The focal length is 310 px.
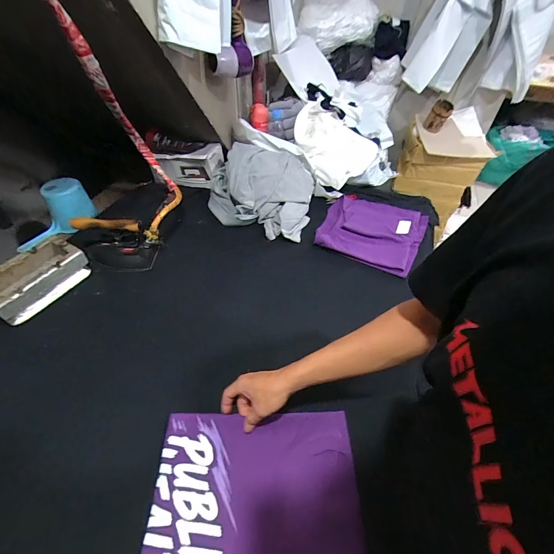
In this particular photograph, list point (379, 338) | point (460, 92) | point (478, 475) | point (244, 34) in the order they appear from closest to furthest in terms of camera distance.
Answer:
point (478, 475) → point (379, 338) → point (244, 34) → point (460, 92)

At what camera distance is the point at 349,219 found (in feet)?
3.120

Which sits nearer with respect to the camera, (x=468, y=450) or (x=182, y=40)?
(x=468, y=450)

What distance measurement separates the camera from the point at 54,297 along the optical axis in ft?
2.489

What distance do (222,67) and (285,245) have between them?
488 millimetres

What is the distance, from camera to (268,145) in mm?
1016

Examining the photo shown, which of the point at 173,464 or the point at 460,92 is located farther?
the point at 460,92

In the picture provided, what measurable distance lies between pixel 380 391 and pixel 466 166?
1212 millimetres

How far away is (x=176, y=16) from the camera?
575 millimetres

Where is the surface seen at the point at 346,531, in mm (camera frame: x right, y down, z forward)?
(108, 394, 475)

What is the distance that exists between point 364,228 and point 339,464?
62.6 centimetres

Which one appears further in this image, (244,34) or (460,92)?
(460,92)

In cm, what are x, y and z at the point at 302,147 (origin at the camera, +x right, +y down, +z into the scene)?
(8.7, -43.7, 103.9)

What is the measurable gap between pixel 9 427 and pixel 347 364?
0.655 m

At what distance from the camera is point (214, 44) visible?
0.663m

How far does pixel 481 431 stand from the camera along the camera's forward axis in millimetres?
226

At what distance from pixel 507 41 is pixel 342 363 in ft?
4.953

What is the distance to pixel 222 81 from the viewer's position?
0.845 metres

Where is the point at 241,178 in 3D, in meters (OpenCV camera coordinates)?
(-0.104, -0.291, 0.911)

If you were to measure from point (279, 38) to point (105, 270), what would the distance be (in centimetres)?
91.1

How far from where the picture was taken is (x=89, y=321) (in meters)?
0.709

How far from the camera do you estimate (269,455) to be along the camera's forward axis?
53.0 cm

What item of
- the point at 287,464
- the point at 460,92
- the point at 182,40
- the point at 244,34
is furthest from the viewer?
the point at 460,92
